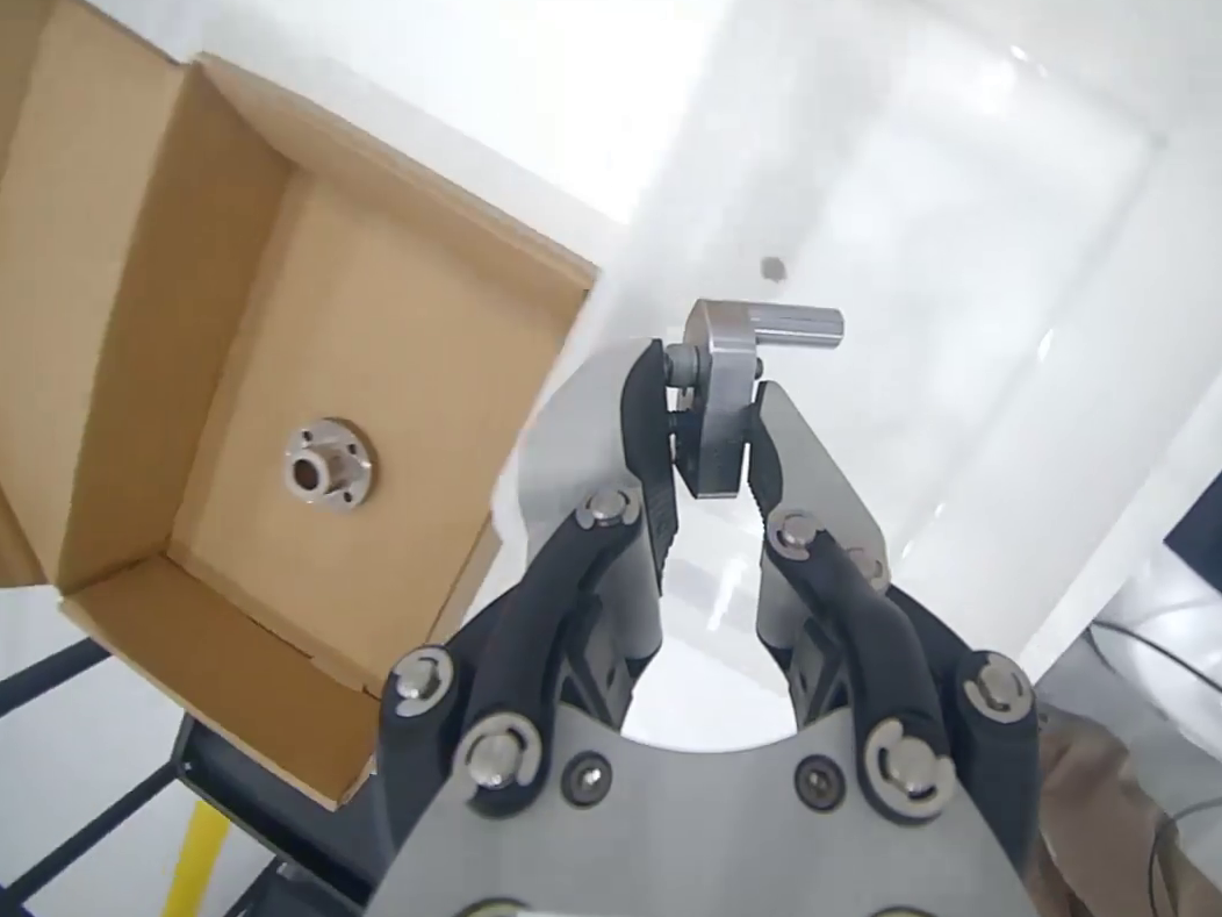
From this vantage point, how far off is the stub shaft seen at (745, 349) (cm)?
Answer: That's 12.6 centimeters.
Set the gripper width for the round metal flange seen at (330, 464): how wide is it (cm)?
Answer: About 5.3 centimeters, judging by the image.
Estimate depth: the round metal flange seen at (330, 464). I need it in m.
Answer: Approximately 0.311 meters.
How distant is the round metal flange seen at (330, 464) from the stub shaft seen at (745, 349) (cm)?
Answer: They're about 28.6 centimeters apart.
